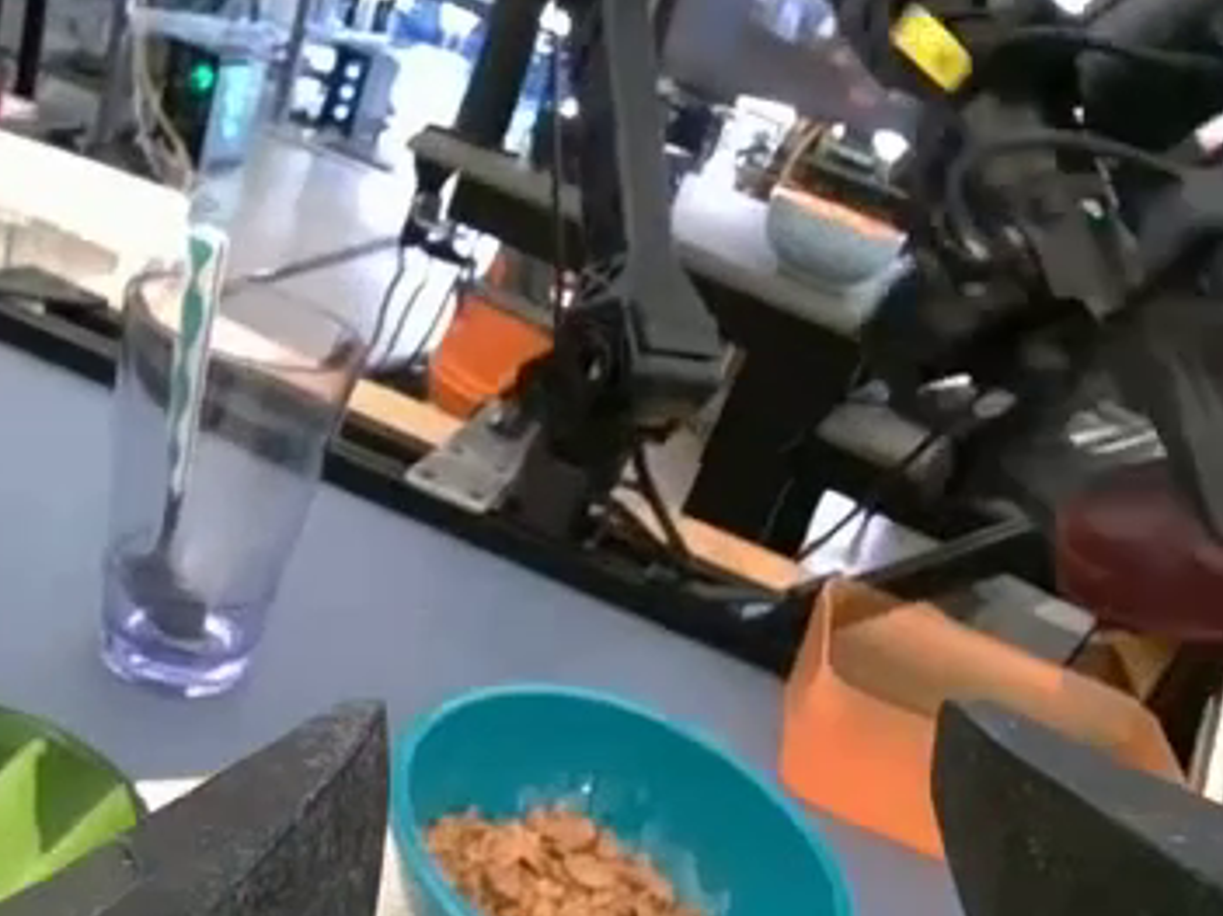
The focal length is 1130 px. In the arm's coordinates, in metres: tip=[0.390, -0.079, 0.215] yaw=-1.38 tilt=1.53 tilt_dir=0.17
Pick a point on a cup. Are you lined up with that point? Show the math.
Cup: at (200, 541)
Spot straight below the gripper: below the image
Error right in the image ≈ -0.106 m
Error up in the image ≈ 0.303 m
Image right, in the arm's axes = (cos(yaw), sin(yaw)) = (cos(-1.38), sin(-1.38)) = (0.190, -0.982)
Image up, in the arm's axes = (-sin(yaw), cos(yaw)) = (0.982, 0.190)
Move = error right * image right + error up * image up = -0.106 * (0.190, -0.982) + 0.303 * (0.982, 0.190) = (0.277, 0.162) m
Goal = tip + move = (0.390, -0.079) + (0.277, 0.162) = (0.667, 0.083) m
Distance to move = sqrt(0.277^2 + 0.162^2) = 0.321 m
Lined up (within 0.02 m)? 0.321 >= 0.02, so no
